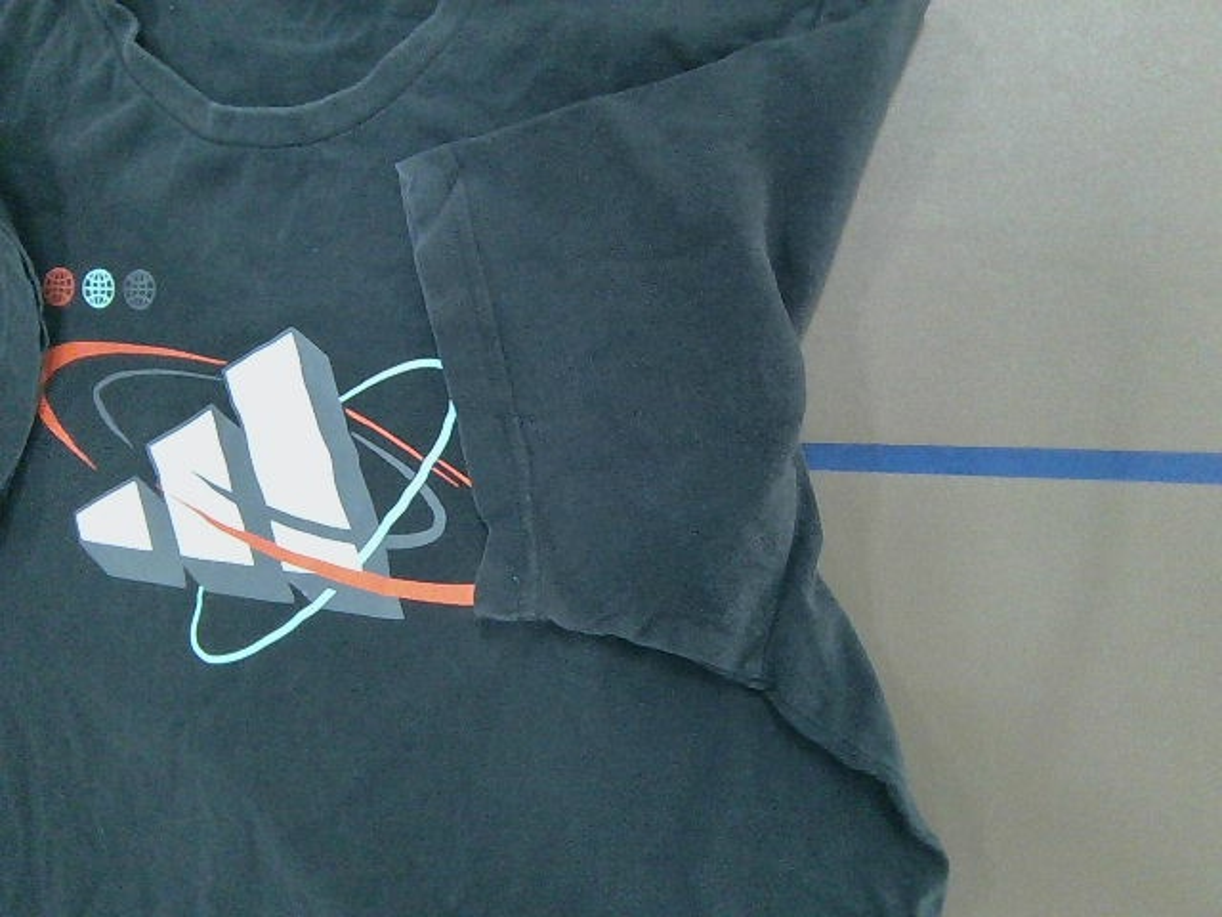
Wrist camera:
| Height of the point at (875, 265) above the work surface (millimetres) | 0 |
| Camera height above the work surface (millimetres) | 320 |
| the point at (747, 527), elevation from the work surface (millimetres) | 17 |
